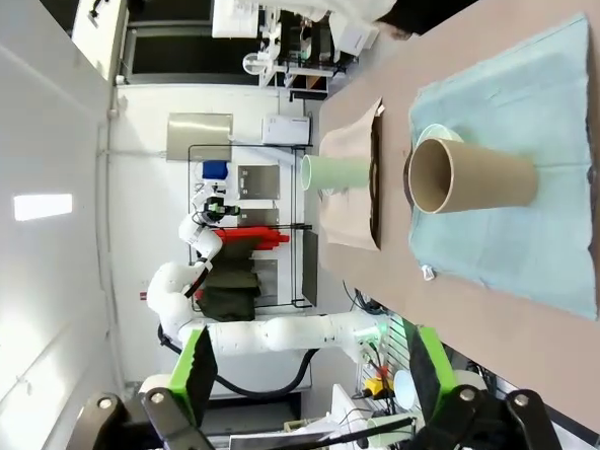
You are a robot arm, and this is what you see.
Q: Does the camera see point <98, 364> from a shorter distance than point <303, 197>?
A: yes
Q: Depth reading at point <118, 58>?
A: approximately 3.91 m
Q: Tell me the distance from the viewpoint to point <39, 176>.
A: approximately 2.37 m
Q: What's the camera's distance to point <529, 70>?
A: approximately 0.38 m
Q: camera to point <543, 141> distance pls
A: approximately 0.38 m
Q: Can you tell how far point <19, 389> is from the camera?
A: approximately 1.67 m
